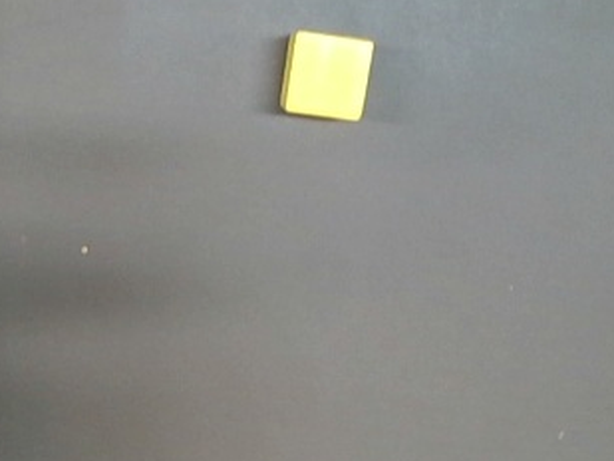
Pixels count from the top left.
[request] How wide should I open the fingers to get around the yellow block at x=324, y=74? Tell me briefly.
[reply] It measures about 5.0 centimetres.
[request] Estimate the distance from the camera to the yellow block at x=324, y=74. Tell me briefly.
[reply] 48.0 centimetres, roughly.
